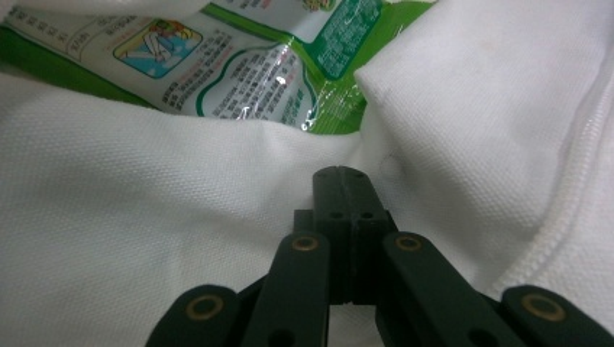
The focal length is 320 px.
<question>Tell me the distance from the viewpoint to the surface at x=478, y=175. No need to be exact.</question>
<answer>The surface at x=478, y=175 sits about 9 centimetres away.</answer>
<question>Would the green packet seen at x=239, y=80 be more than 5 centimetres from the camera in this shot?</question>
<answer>Yes</answer>
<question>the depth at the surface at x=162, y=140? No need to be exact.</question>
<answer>9 centimetres or so.</answer>
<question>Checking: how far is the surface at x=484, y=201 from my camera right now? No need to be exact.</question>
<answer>Looks like 9 centimetres.</answer>
